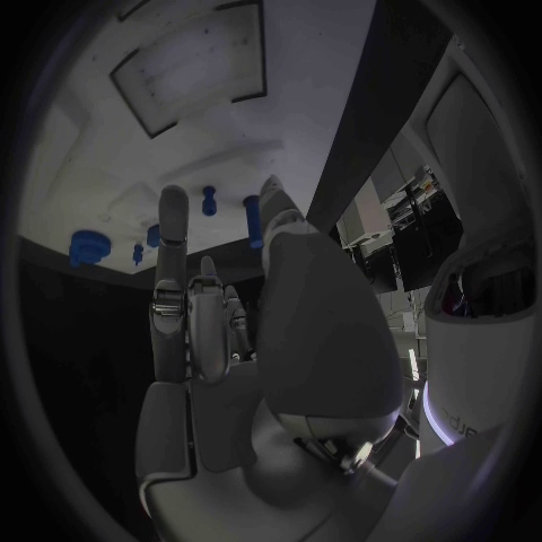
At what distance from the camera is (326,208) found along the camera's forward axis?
0.236 m

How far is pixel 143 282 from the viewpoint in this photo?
347 millimetres

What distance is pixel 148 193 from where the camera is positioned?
0.109 metres

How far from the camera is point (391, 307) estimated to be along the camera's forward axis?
2.372 m

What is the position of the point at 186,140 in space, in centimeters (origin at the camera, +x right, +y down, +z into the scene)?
(-5.7, -7.4, 8.5)

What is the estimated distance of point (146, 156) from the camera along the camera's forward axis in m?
0.080

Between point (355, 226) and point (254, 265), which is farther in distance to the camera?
point (355, 226)

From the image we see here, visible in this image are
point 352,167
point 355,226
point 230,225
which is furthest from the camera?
point 355,226

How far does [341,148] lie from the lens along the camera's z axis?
12.4 cm

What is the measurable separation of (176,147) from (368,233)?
1.475 meters

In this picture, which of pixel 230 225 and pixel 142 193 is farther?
pixel 230 225

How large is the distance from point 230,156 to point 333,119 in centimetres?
8.7

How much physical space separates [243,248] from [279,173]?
0.199m

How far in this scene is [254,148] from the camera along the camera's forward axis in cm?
10.6

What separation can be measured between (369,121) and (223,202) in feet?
0.527

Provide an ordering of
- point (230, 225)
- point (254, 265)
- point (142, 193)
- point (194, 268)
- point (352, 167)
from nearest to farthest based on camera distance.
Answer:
1. point (142, 193)
2. point (352, 167)
3. point (230, 225)
4. point (194, 268)
5. point (254, 265)

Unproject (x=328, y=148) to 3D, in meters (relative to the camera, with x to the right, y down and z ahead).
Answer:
(0.058, -0.094, 0.122)

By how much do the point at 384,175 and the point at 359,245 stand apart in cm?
74.1

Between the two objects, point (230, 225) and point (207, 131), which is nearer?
point (207, 131)

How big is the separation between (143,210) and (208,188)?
7.6cm

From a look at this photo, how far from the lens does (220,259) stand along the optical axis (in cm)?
34.3

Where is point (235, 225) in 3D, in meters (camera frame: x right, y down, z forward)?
(-0.045, -0.052, 0.210)

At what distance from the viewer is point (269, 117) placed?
0.086m
